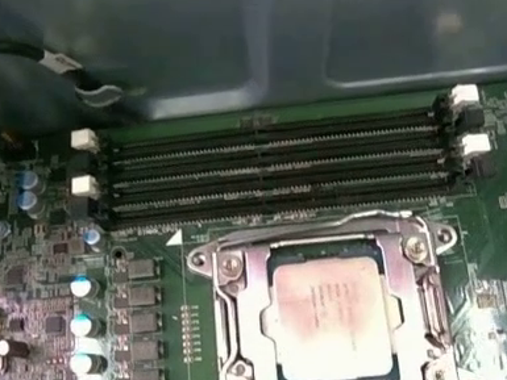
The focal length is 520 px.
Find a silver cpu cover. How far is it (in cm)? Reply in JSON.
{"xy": [325, 318], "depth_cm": 18.7}
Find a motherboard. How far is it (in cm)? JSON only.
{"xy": [419, 268], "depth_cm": 19.2}
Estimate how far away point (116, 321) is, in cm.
20.0
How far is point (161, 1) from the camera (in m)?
0.162
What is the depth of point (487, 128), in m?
0.207
